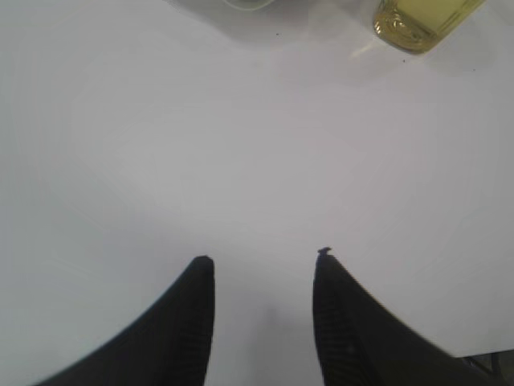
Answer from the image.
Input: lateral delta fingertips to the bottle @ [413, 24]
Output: 126 millimeters to the right
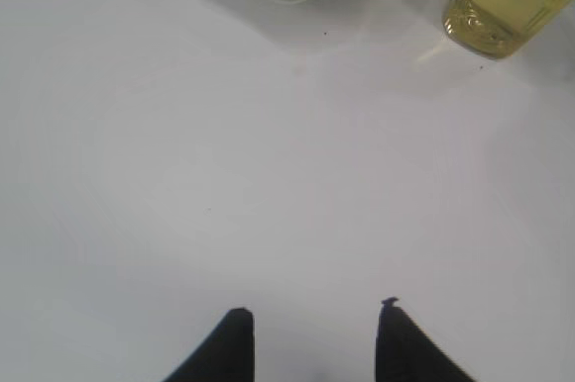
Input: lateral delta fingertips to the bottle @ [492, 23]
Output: 122 millimeters to the right
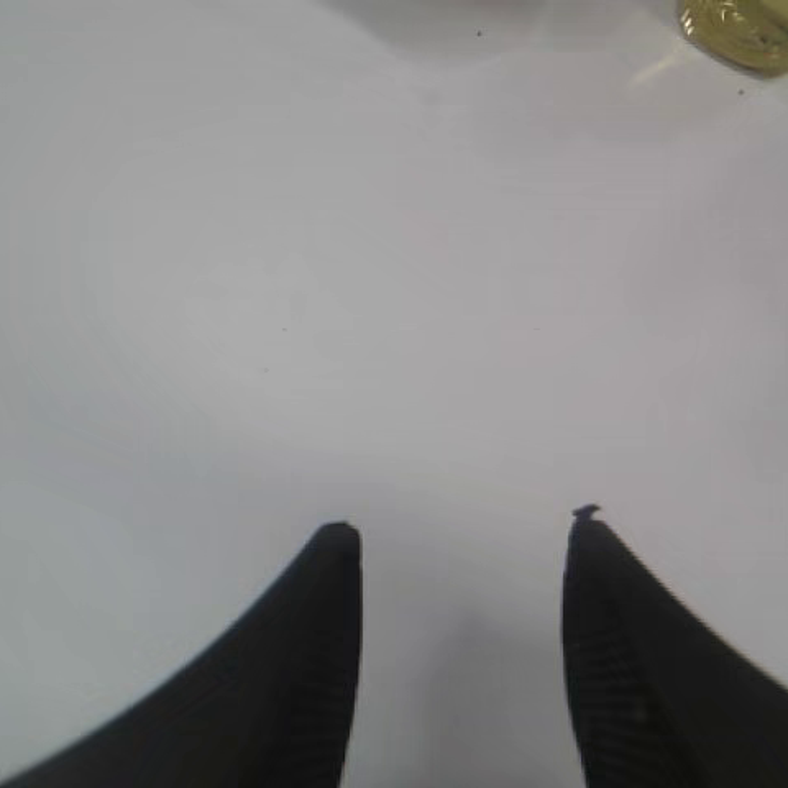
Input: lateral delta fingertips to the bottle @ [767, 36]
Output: 127 millimeters to the right
